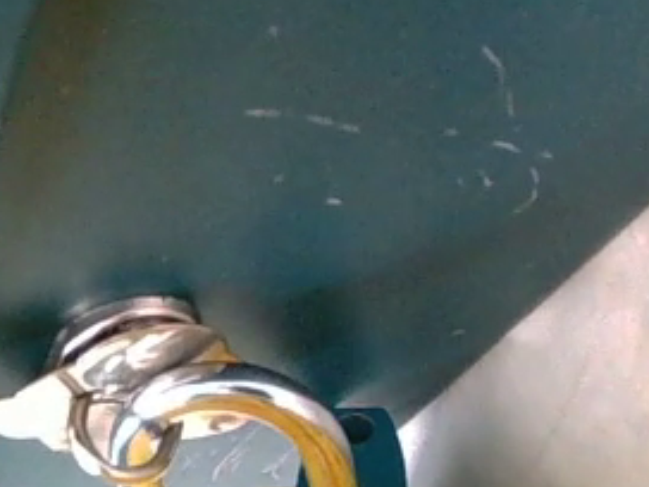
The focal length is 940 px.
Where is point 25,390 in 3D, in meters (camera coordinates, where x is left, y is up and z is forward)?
(0.026, -0.013, 0.082)

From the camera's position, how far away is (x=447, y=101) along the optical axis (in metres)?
0.07

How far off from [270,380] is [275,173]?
1.9 cm

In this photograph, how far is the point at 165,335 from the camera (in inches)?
3.11

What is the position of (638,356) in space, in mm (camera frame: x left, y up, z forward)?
(-29, -11, 88)

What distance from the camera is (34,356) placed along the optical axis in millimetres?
81

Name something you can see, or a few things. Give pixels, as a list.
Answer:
- padlock [371,457]

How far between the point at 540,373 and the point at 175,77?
0.06 meters

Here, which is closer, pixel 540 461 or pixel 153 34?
pixel 153 34

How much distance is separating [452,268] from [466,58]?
28 mm

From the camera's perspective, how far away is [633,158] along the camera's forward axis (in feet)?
0.27

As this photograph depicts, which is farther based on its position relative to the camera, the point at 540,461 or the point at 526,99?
the point at 540,461

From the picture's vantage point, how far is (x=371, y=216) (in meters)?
0.08

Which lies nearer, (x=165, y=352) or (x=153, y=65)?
(x=153, y=65)

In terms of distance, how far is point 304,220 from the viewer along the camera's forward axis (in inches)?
3.01

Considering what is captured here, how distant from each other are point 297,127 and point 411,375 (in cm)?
4.7

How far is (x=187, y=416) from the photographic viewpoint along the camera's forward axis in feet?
0.27

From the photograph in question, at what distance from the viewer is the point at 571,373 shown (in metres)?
0.10
